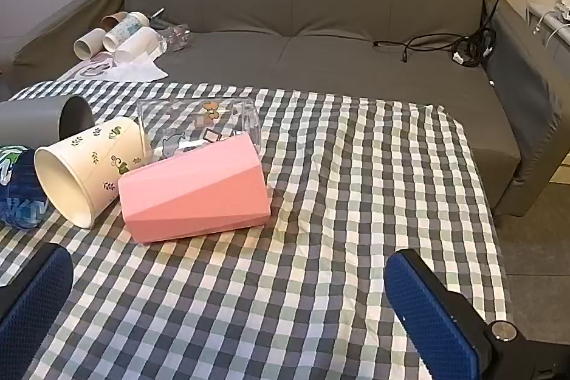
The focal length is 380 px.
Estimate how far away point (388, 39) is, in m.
1.00
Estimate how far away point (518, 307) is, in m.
0.63
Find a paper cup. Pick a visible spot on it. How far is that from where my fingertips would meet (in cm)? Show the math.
Where the fingertips would meet: at (233, 243), depth ≈ 12.9 cm
Paper cup: at (89, 166), depth ≈ 25.9 cm
Ahead = object depth - fingertip depth = 25.9 - 12.9 = 13.0 cm
Right of the fingertips ≈ -10.4 cm
Down from the fingertips ≈ -1.7 cm
Distance = √(ahead² + right² + down²) = √(13.0² + (-10.4)² + (-1.7)²) = 16.7 cm
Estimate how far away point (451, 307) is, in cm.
7.1
